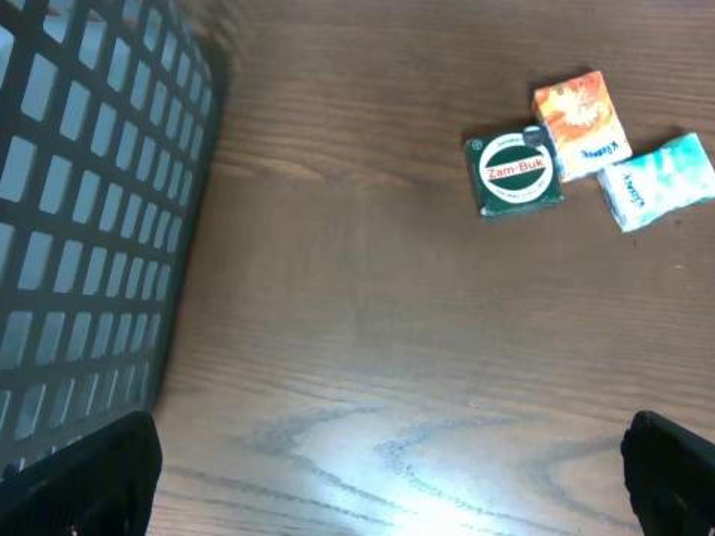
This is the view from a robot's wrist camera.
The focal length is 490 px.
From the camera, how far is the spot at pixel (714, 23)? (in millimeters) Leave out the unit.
383

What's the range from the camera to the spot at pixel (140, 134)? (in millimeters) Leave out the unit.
290

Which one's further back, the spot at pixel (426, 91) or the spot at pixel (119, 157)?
spot at pixel (426, 91)

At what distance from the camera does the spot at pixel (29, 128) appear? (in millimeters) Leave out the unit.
204

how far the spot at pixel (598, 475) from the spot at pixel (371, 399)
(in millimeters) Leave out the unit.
181

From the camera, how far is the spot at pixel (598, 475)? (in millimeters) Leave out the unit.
353

